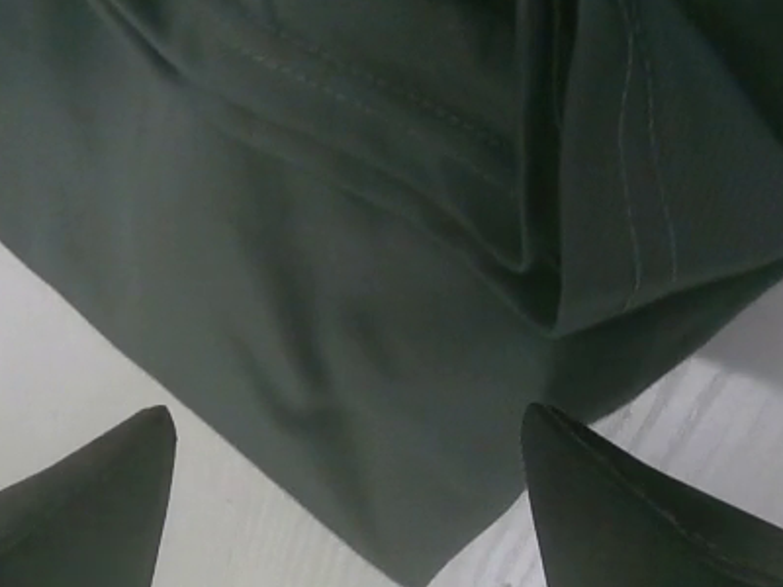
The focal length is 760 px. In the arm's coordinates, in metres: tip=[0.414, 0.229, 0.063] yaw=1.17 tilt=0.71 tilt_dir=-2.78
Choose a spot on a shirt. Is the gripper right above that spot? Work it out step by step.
Shirt: at (310, 225)
Spot straight below the gripper: (451, 337)
Offset right in the picture ≈ -0.042 m
Offset up in the picture ≈ 0.024 m
Picture right, in the arm's axes = (cos(yaw), sin(yaw)) = (cos(1.17), sin(1.17)) = (0.390, 0.921)
Picture up, in the arm's axes = (-sin(yaw), cos(yaw)) = (-0.921, 0.390)
Move = offset right × picture right + offset up × picture up = -0.042 × (0.390, 0.921) + 0.024 × (-0.921, 0.390) = (-0.038, -0.029) m
New position = tip + move = (0.414, 0.229) + (-0.038, -0.029) = (0.376, 0.200) m
Distance to move = √((-0.038)² + (-0.029)²) = 0.048 m
Lined up (within 0.02 m)? 0.048 ≥ 0.02, so no
